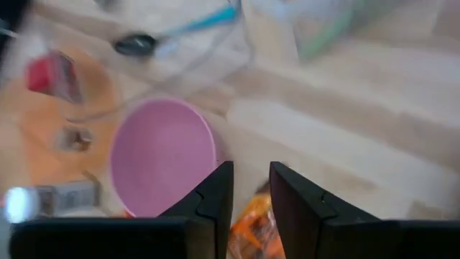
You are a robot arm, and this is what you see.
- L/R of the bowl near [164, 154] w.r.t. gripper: Left.
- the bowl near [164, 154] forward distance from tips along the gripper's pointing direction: 20.7 cm.
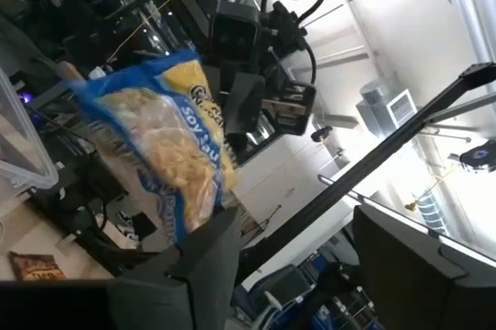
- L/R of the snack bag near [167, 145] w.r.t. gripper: Left.
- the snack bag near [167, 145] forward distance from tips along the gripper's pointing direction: 8.9 cm.
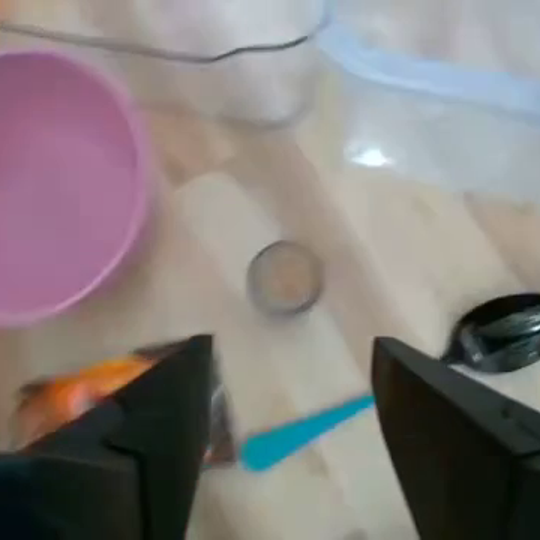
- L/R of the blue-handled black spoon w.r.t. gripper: Right.
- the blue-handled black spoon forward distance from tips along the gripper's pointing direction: 15.1 cm.
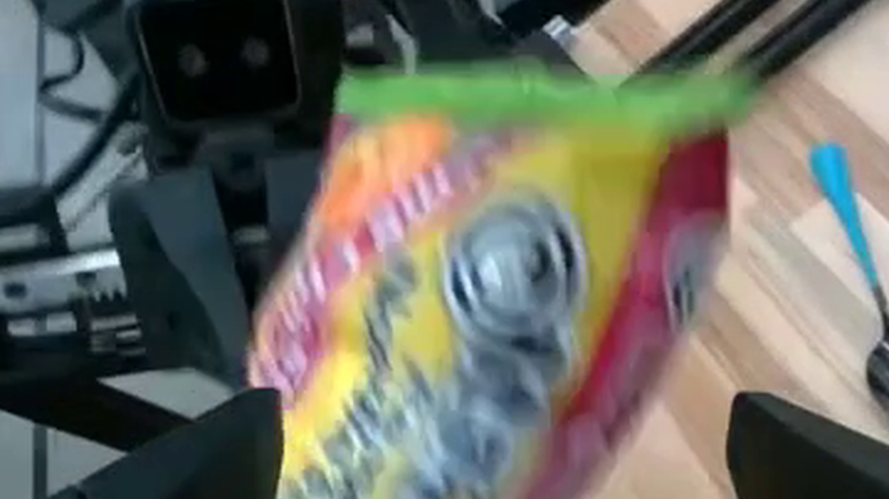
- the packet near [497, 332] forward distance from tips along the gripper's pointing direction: 1.3 cm.
